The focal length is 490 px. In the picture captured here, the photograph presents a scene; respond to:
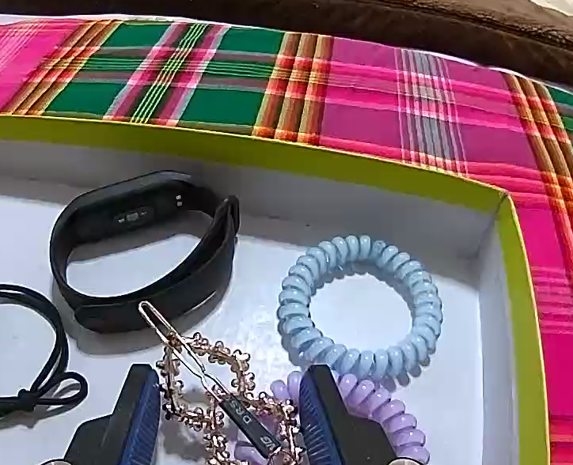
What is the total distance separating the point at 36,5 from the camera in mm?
423

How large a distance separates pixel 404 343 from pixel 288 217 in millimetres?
62

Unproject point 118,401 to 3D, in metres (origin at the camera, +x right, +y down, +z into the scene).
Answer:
(-0.036, 0.037, 0.097)

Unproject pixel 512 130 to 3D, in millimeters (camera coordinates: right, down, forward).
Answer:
(122, -55, 238)

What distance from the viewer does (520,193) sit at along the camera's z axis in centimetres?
20.5

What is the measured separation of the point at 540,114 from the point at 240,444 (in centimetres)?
24.3

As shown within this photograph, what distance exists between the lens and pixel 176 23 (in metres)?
0.298

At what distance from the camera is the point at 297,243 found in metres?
0.174

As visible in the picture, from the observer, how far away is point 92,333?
143 mm

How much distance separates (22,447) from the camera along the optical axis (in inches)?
4.53

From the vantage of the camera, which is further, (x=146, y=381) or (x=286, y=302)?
(x=286, y=302)

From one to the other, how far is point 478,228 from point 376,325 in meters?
0.052

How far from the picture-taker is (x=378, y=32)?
1.281 feet

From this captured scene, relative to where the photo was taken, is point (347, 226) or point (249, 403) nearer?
point (249, 403)

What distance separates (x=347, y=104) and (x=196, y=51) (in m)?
0.098

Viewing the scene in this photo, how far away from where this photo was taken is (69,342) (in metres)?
0.140

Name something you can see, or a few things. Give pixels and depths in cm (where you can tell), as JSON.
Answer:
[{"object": "gold flower hair clip", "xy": [229, 407], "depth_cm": 12.4}, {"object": "black fitness band", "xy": [141, 248]}, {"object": "blue coil hair tie", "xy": [359, 312]}]

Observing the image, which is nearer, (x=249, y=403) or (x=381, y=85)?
(x=249, y=403)
